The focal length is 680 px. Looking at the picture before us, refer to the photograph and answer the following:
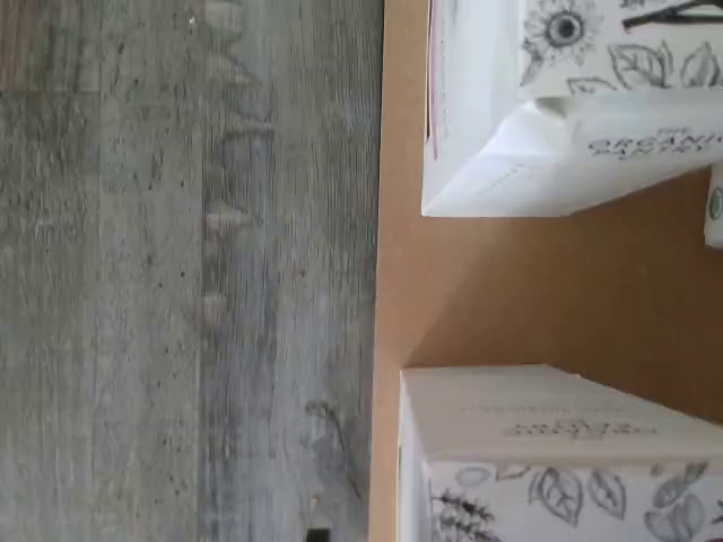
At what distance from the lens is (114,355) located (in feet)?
1.204

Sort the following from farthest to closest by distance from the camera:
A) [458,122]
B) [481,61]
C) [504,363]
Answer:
[504,363] → [458,122] → [481,61]

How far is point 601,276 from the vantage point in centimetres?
30.4

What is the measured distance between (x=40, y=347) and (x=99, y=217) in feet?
0.249

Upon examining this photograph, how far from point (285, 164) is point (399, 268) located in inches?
4.26

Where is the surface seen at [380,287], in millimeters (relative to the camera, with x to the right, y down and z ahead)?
(4, 2, 305)

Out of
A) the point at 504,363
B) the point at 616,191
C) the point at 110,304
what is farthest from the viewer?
the point at 110,304

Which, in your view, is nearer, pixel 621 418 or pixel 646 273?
pixel 621 418

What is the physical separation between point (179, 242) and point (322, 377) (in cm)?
10.7

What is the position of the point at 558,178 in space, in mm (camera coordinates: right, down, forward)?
(51, -28, 185)

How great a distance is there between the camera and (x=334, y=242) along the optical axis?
14.74 inches

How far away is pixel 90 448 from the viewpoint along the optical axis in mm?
366

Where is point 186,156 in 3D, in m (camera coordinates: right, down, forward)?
(-0.100, -0.069, 0.370)

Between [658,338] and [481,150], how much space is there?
18.0 cm

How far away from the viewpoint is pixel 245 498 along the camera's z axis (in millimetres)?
370

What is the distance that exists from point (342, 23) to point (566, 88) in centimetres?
28.1

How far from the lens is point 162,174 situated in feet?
1.212

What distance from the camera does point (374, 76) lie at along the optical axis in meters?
0.377

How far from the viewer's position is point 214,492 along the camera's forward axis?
369mm

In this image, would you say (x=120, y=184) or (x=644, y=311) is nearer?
(x=644, y=311)

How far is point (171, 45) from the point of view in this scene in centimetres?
37.1

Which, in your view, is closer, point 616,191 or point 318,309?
point 616,191

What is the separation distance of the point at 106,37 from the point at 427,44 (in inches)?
7.14
